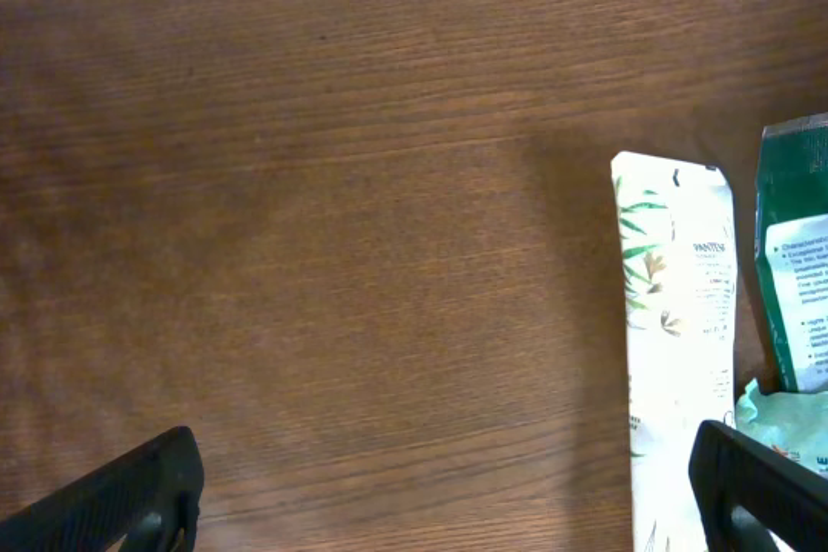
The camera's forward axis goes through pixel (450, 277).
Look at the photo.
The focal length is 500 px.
(1) Measured from the camera, what are the coordinates of the pale pouch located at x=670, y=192 along x right, y down, z forward? Please use inches.
Solution: (3.6, -1.4, 8.0)
